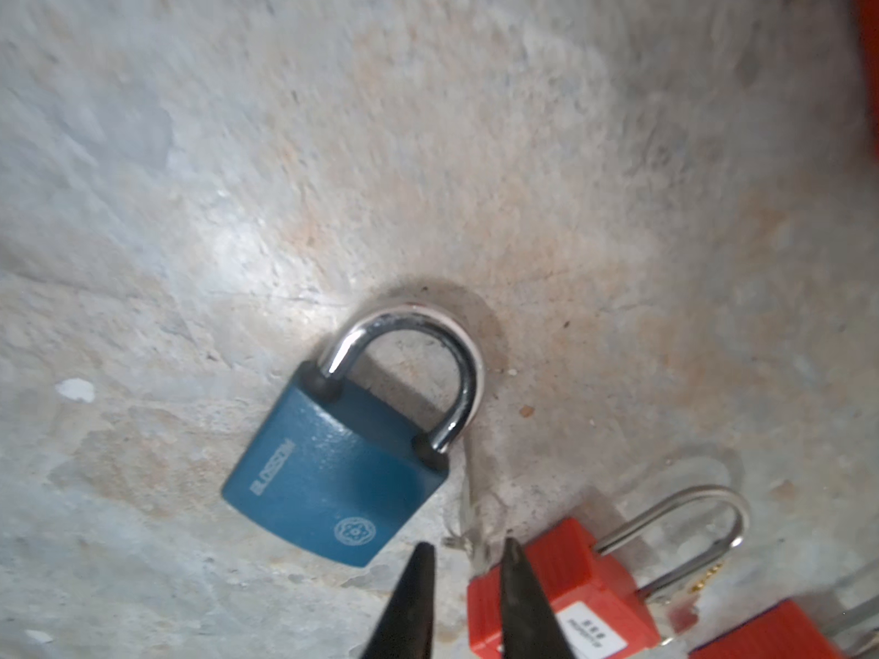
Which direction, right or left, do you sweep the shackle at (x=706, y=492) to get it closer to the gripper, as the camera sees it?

left

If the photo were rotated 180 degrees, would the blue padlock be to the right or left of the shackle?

right

